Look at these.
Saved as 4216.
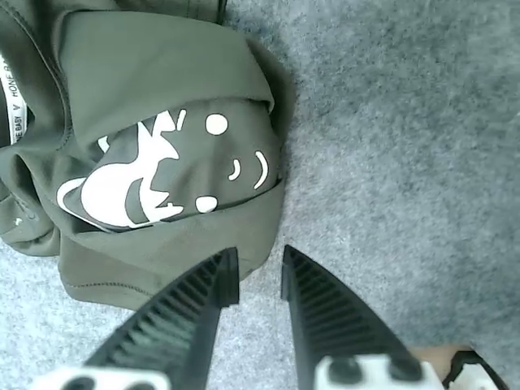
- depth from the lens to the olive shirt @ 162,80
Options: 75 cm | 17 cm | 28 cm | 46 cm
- 17 cm
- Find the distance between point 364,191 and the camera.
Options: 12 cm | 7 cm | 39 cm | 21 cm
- 21 cm
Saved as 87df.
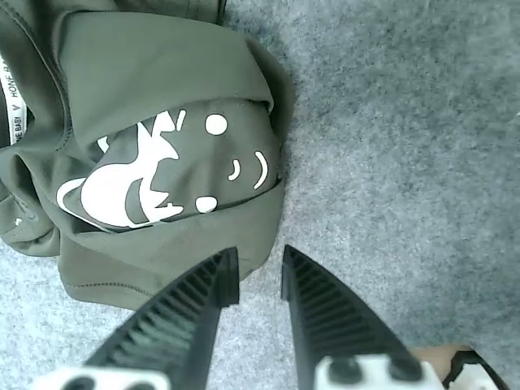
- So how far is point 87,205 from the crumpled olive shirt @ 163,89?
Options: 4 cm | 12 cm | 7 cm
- 7 cm
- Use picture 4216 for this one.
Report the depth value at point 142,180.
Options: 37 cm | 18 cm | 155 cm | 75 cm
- 18 cm
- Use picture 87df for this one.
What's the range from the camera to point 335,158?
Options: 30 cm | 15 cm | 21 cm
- 21 cm
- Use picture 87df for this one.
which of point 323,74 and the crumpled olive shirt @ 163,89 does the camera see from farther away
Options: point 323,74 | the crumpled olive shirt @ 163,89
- point 323,74
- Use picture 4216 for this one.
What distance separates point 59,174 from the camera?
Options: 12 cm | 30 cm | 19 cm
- 19 cm
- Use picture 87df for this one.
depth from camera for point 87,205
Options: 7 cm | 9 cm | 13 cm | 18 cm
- 18 cm
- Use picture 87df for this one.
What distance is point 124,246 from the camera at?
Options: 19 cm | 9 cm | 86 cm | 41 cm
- 19 cm
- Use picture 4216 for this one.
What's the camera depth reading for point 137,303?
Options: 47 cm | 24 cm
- 24 cm
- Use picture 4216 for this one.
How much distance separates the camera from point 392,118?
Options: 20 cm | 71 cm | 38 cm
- 20 cm
